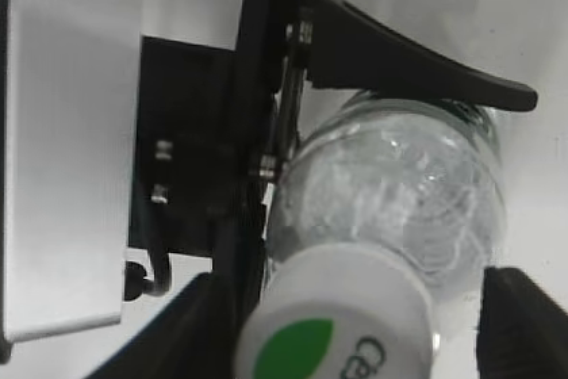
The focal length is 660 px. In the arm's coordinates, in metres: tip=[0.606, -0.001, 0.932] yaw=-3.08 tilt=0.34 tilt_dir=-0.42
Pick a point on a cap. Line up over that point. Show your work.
Cap: at (334, 374)
Spot straight below the gripper: (357, 320)
Offset right in the image ≈ 0.006 m, after correcting for the viewing angle (in raw pixels, the point is left of the landing spot)
Offset up in the image ≈ 0.009 m, after correcting for the viewing angle (in raw pixels, the point is below the landing spot)
Image right, in the arm's axes = (cos(yaw), sin(yaw)) = (cos(-3.08), sin(-3.08)) = (-0.998, -0.062)
Image up, in the arm's axes = (-sin(yaw), cos(yaw)) = (0.062, -0.998)
Move = offset right · image right + offset up · image up = 0.006 · (-0.998, -0.062) + 0.009 · (0.062, -0.998) = (-0.005, -0.009) m
New position = tip + move = (0.606, -0.001) + (-0.005, -0.009) = (0.601, -0.010) m
Length of the move = √((-0.005)² + (-0.009)²) = 0.010 m
Lined up already (within 0.02 m)? 0.010 < 0.02, so yes
